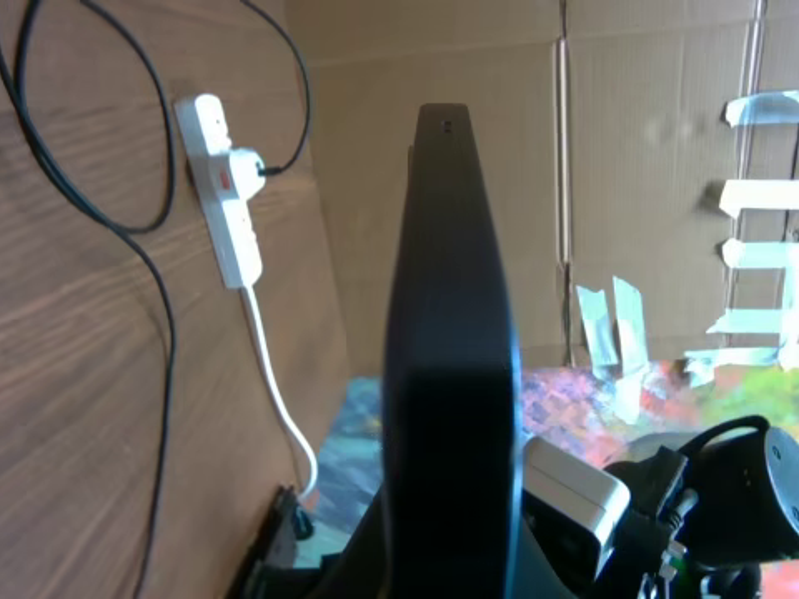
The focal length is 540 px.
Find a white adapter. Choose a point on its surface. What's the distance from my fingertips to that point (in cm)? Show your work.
Where the fingertips would meet: at (448, 492), depth ≈ 9.5 cm
White adapter: at (225, 167), depth ≈ 54.6 cm
Forward = object depth - fingertip depth = 54.6 - 9.5 = 45.1 cm
Right of the fingertips ≈ -23.0 cm
Down from the fingertips ≈ -16.9 cm
Total distance = sqrt(forward^2 + right^2 + down^2) = sqrt(45.1^2 + (-23.0)^2 + (-16.9)^2) = 53.4 cm
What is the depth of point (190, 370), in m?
0.531
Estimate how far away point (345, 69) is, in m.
0.903
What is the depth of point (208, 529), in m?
0.544
